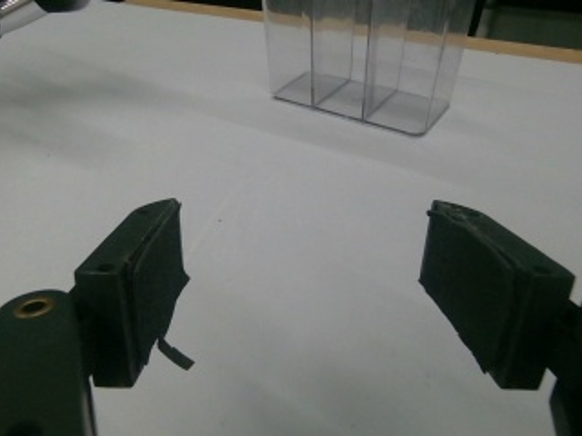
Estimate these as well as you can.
the organizer located at [370, 55] camera depth: 24.7 centimeters
more distant: point [0, 217] or point [90, 291]: Point [0, 217]
point [422, 84] camera depth: 24.0 centimeters
point [371, 22] depth estimate: 23.3 centimeters
